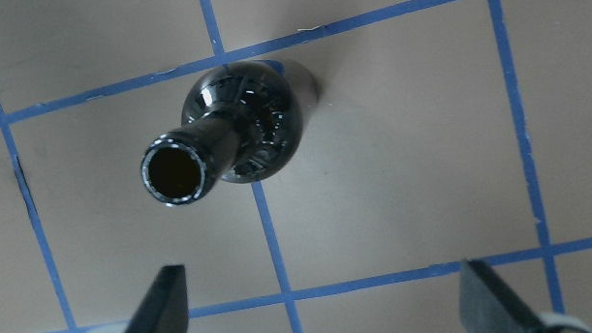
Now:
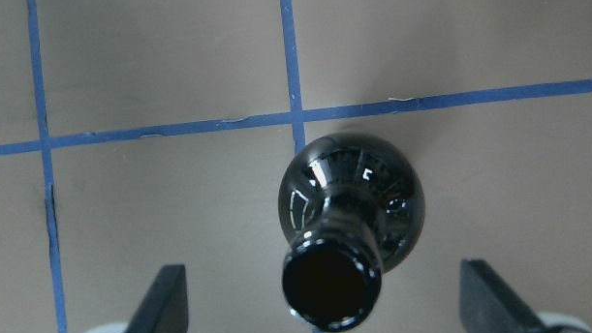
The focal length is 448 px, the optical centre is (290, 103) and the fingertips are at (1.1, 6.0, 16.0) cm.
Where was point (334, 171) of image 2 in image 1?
[220, 95]
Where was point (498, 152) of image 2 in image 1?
[400, 62]
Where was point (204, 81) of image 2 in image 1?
[133, 40]
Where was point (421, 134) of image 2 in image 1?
[331, 57]
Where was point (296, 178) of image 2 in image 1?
[191, 107]
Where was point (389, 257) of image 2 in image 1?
[278, 156]
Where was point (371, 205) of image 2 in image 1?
[246, 118]
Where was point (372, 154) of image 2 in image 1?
[255, 79]
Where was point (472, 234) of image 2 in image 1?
[388, 137]
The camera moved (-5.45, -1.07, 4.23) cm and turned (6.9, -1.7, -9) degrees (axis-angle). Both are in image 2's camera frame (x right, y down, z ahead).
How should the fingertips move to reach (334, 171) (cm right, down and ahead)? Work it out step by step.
Match in image 1: (220, 95)
Lens distortion: small
Without the rotation = (220, 95) rotated by (-6.9, 1.7, 9) degrees = (231, 139)
Parallax in x = 231 - 334 = -103 px
Pixels from centre = 231 - 290 = -59 px
Depth = (focal length * move right - pixels from centre * move ahead) / parallax = (448 * (-5.45) - (-59) * 4.23) / (-103) = (-2441.6 - (-249.57)) / (-103) = -2192.03 / (-103) = 21.3 cm
Right of the camera = (x - centre x) * depth / focal length = (334 - 290) * 21.3 / 448 = 2.1 cm
Down from the camera = (y - centre y) * depth / focal length = (171 - 103) * 21.3 / 448 = 3.2 cm
From the fingertips = (right, down, depth) - fingertips = (2.1, 3.2, 21.3) - (1.1, 6.0, 16.0) = (1.0, -2.8, 5.3) cm
Between the fingers? no
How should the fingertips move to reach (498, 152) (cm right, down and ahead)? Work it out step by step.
Match in image 1: (400, 62)
Lens distortion: small
Without the rotation = (400, 62) rotated by (-6.9, 1.7, 9) degrees = (415, 135)
Parallax in x = 415 - 498 = -83 px
Pixels from centre = 415 - 290 = 125 px
Depth = (focal length * move right - pixels from centre * move ahead) / parallax = (448 * (-5.45) - 125 * 4.23) / (-83) = (-2441.6 - 528.75) / (-83) = -2970.35 / (-83) = 35.8 cm
Right of the camera = (x - centre x) * depth / focal length = (498 - 290) * 35.8 / 448 = 16.6 cm
Down from the camera = (y - centre y) * depth / focal length = (152 - 103) * 35.8 / 448 = 3.9 cm
From the fingertips = (right, down, depth) - fingertips = (16.6, 3.9, 35.8) - (1.1, 6.0, 16.0) = (15.5, -2.1, 19.8) cm
Between the fingers? no
